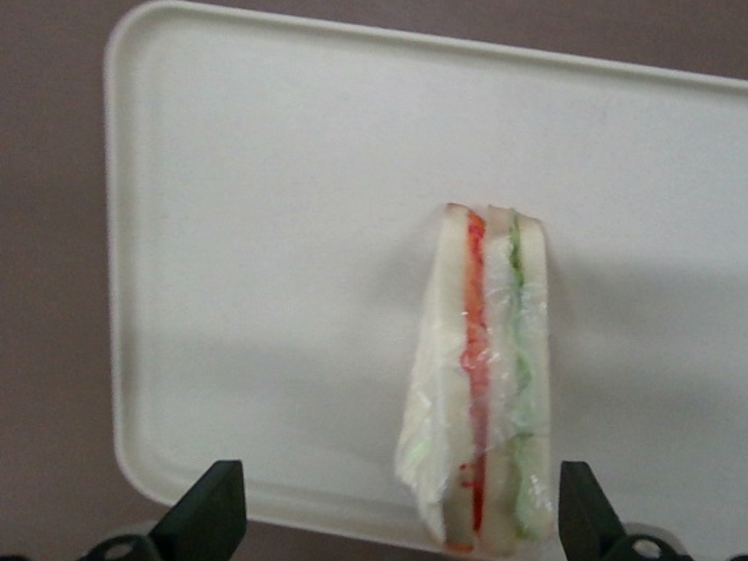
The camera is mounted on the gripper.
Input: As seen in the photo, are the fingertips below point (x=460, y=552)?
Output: No
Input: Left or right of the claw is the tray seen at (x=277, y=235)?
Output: Left
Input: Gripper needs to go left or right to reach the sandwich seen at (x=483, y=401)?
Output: Right
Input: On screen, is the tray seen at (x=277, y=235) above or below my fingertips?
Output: Above
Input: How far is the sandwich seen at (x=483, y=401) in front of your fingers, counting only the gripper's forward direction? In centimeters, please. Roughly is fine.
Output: 6 cm
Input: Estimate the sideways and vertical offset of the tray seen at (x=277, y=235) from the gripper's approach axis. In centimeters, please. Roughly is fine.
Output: 7 cm to the left / 6 cm up
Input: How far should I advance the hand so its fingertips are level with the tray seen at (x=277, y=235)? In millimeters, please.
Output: 121 mm
